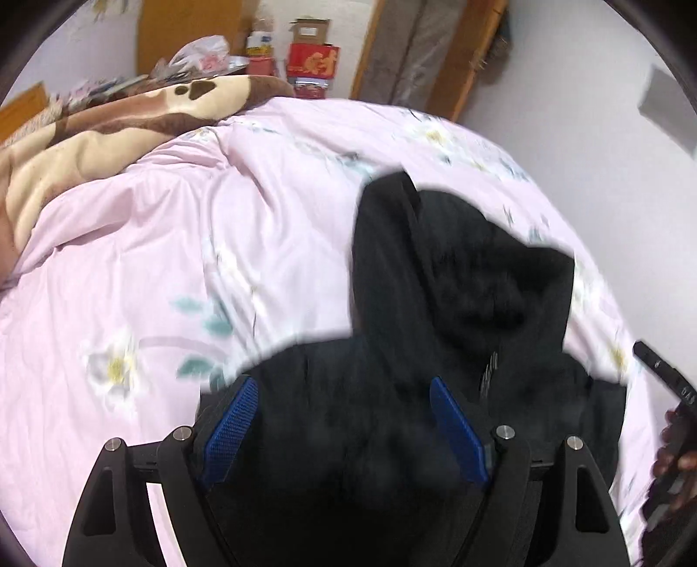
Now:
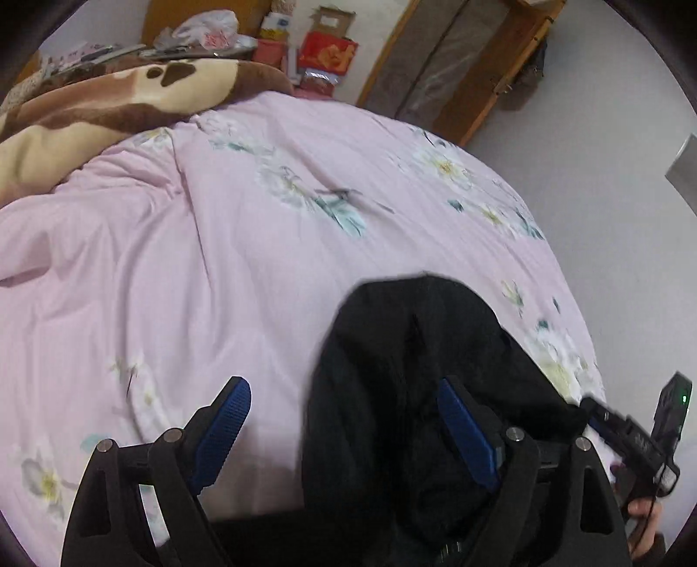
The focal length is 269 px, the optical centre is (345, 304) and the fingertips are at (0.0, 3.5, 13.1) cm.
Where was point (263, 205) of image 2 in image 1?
[299, 160]
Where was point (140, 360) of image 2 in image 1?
[223, 250]
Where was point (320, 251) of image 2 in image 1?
[345, 181]
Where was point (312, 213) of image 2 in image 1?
[335, 164]
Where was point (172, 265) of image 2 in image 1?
[241, 198]
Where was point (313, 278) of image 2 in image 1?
[344, 196]
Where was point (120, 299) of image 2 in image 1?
[205, 218]
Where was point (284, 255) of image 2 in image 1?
[321, 184]
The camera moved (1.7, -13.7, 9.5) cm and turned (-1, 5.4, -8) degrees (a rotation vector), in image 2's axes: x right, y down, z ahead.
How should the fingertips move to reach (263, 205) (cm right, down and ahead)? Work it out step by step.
Same point in image 1: (299, 160)
Lens distortion: too large to triangulate
Depth ≈ 27.7 cm
Right of the camera ≈ -9.3 cm
Down from the camera ≈ -11.1 cm
From the fingertips = (right, down, depth) - fingertips = (-9.3, -11.1, 27.7) - (0.0, 3.5, 13.1) = (-9.3, -14.6, 14.6) cm
Between the fingers? no
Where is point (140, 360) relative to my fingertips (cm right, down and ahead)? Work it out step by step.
Same point in image 1: (223, 250)
Lens distortion: too large to triangulate
Depth ≈ 17.3 cm
Right of the camera ≈ -17.2 cm
Down from the camera ≈ 4.6 cm
From the fingertips = (right, down, depth) - fingertips = (-17.2, 4.6, 17.3) - (0.0, 3.5, 13.1) = (-17.2, 1.1, 4.2) cm
Between the fingers? no
